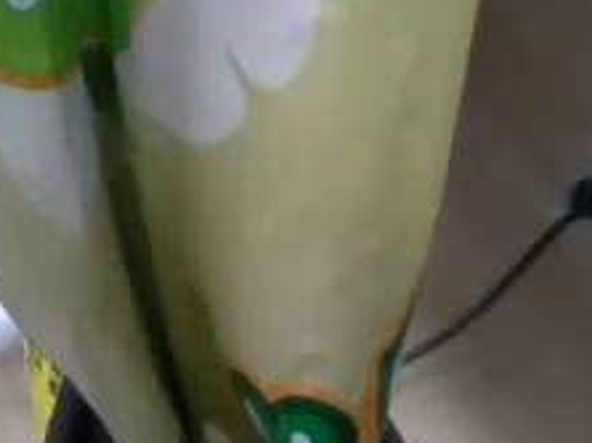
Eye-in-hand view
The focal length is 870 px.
Give me the depth of pixel column 569, row 226. A rough figure will do.
Around 18 inches.
Calculate the distance from pixel column 471, row 311 to pixel column 513, row 279. A rough figure will do.
Around 1 inch, point to point.
Could you work out the distance between pixel column 545, row 80 and pixel column 569, row 226? A rough figure will do.
It comes to 3 inches.
what depth is pixel column 513, row 279 at
A rough figure will do.
Somewhere near 18 inches.
Determine whether pixel column 545, row 80 is positioned at a distance of less than 8.3 inches from the camera.
No
Please tell me the depth of pixel column 449, row 287 as seen from the camera. A rough figure will do.
Pixel column 449, row 287 sits about 18 inches away.
